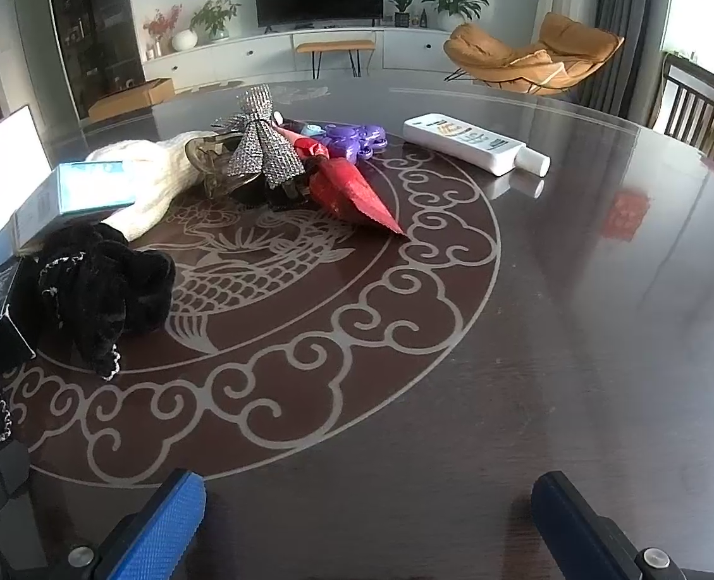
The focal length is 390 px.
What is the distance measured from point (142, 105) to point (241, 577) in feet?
9.966

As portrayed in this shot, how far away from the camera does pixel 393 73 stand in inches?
96.14

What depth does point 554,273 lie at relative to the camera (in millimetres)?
179

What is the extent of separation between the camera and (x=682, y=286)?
0.177 m

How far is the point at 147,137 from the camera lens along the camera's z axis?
14.62 inches

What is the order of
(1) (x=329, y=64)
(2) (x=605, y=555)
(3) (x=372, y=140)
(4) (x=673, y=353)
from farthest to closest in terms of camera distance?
(1) (x=329, y=64), (3) (x=372, y=140), (4) (x=673, y=353), (2) (x=605, y=555)

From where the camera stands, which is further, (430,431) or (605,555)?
(430,431)

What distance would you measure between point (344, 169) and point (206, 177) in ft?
0.298

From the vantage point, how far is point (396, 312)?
0.160m

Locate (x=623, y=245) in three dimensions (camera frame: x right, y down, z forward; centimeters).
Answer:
(16.4, -3.5, 20.2)

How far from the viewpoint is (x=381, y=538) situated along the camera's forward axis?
95 millimetres

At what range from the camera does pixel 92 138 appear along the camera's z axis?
43.1cm

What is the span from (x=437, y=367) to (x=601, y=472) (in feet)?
0.239

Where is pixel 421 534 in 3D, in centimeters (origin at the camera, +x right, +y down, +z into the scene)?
(1.9, 7.0, 9.6)

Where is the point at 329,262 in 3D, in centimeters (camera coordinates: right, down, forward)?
(-1.3, -1.3, 18.5)

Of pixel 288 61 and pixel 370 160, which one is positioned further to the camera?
pixel 288 61

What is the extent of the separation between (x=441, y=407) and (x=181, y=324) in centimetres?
11.5

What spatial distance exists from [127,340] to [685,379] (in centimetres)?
25.9

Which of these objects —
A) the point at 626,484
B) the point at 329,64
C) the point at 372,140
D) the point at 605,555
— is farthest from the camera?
the point at 329,64

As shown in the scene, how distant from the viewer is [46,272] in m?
0.136

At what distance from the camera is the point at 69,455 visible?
113mm

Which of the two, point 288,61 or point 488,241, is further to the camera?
point 288,61

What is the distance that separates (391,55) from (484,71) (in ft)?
3.370
